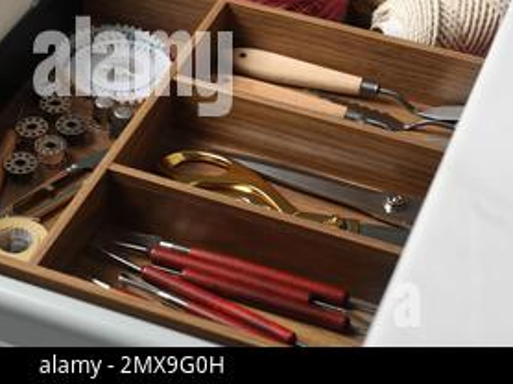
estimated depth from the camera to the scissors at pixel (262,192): 1.2 meters
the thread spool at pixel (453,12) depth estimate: 1.3 meters
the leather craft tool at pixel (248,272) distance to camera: 1.2 meters
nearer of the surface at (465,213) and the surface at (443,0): the surface at (465,213)
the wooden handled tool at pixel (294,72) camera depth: 1.3 meters
